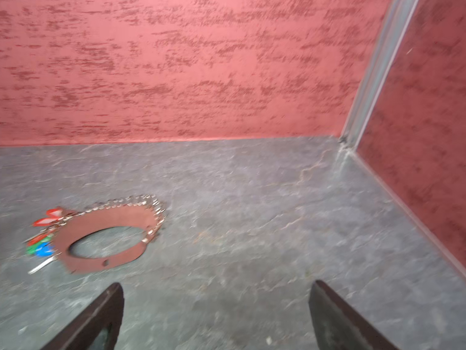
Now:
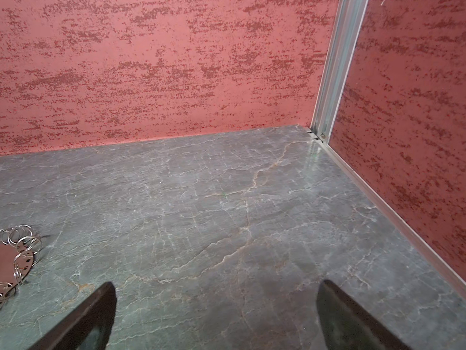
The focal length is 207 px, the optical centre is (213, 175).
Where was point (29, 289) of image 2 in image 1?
[166, 232]
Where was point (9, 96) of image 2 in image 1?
[115, 100]
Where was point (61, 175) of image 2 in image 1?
[154, 162]
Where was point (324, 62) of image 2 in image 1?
[357, 87]
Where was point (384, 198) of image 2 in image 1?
[398, 197]
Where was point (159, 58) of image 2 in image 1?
[230, 79]
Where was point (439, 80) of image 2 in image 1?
[444, 116]
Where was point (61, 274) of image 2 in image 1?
[183, 225]
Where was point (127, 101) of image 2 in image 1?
[200, 109]
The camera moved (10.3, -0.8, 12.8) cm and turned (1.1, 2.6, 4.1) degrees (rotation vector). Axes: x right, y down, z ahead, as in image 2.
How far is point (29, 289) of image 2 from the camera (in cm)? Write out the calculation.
Same point in image 1: (166, 232)
Lens distortion: small, but non-square pixels can throw off triangulation
Depth ≈ 21.4 cm
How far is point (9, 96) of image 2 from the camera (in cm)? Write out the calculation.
Same point in image 1: (115, 100)
Lens distortion: small
With the camera's turn undone = (115, 100) rotated by (-1.1, -2.6, -4.1) degrees = (99, 110)
Shift in x = 99 - 9 = 90 px
Pixels from centre = 99 - 213 = -114 px
Depth = (focal length * move right - pixels from centre * move ahead) / shift = (207 * 10.3 - (-114) * 12.8) / 90 = (2132.1 - (-1459.2)) / 90 = 3591.3 / 90 = 39.9 cm
